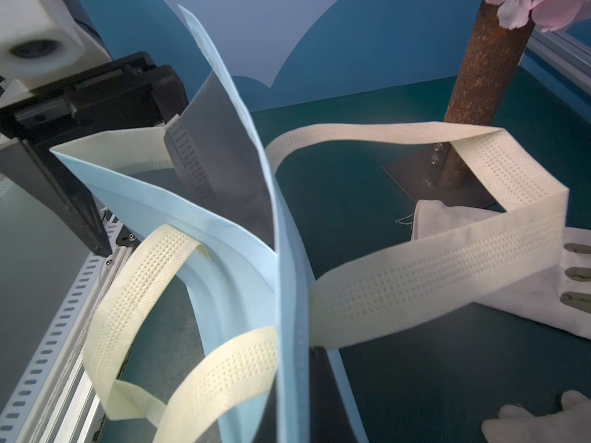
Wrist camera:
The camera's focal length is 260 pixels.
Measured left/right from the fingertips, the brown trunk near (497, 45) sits 198 mm to the right.
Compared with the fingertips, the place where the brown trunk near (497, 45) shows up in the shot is higher.
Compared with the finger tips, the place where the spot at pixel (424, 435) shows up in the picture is lower.
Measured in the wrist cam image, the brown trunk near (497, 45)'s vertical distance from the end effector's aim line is 114 mm up.
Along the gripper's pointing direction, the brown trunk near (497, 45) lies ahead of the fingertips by 236 mm.
